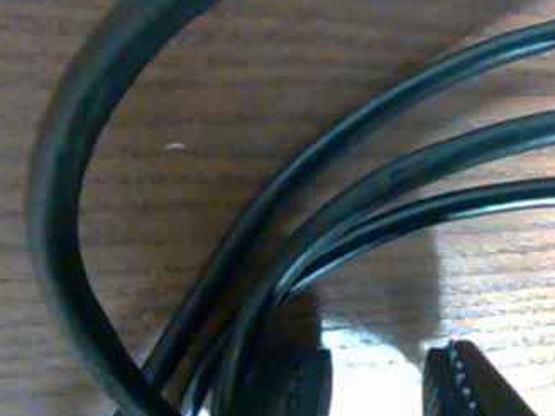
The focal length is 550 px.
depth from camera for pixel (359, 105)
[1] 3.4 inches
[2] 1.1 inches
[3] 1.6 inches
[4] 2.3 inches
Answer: 1
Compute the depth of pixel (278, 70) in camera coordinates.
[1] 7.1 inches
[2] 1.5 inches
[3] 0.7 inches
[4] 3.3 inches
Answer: 4
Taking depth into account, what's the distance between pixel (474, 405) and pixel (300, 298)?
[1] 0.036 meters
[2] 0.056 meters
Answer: 1
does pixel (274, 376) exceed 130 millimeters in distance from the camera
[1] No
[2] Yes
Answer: 1
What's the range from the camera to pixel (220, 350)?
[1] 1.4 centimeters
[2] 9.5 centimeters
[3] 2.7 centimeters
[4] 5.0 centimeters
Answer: 2
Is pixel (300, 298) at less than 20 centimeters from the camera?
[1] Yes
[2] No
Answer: 1
